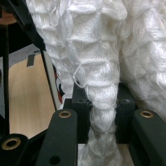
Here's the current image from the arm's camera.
The cloth seen at x=104, y=69 nearer to the lens than the point at x=13, y=95?
yes
The point at x=10, y=95 nearer to the lens than the point at x=163, y=21?
no
The point at x=21, y=106 nearer to the lens than the point at x=124, y=52?
no
